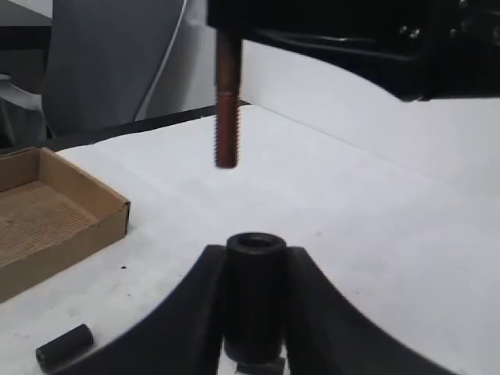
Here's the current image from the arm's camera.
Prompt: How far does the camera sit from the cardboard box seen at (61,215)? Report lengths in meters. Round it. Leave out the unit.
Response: 0.41

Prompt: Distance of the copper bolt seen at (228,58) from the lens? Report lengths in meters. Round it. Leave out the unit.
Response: 0.13

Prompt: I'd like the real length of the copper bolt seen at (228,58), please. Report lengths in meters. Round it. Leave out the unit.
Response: 0.05

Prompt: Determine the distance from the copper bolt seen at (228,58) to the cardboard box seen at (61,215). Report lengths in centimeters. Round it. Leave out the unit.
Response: 35

